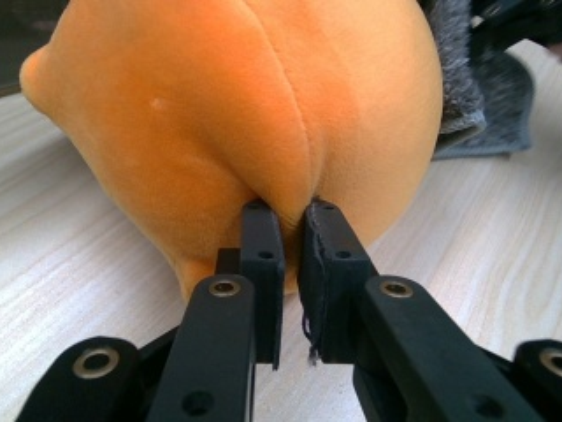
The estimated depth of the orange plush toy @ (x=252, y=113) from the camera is 9 centimeters.
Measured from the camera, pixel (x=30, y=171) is 16 centimeters away.
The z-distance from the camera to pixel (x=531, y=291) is 19 centimeters.
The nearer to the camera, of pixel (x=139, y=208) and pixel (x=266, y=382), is pixel (x=139, y=208).
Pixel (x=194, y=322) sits 6 centimeters from the camera.
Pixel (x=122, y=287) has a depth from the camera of 14 centimeters.
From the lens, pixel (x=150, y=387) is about 6 centimeters away.
